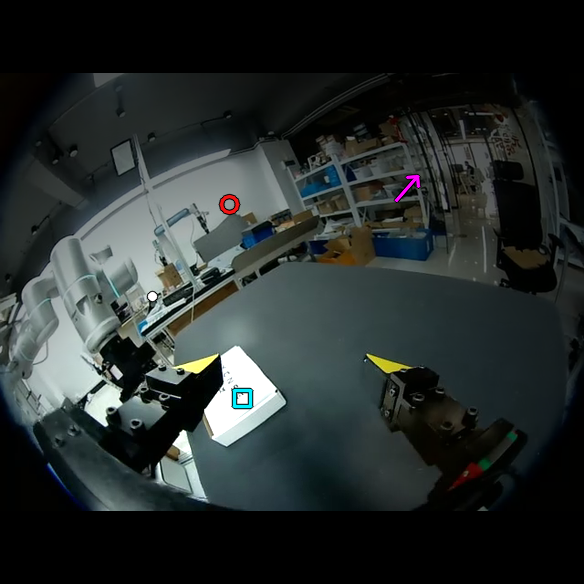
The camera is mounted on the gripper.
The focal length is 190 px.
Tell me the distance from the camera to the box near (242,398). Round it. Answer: 0.3 meters
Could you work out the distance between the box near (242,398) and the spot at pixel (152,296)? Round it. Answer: 2.4 meters
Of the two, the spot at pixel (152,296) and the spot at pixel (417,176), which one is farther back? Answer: the spot at pixel (152,296)
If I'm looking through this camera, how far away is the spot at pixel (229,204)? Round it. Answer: 3.3 meters
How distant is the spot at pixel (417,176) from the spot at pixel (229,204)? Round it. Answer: 3.2 meters
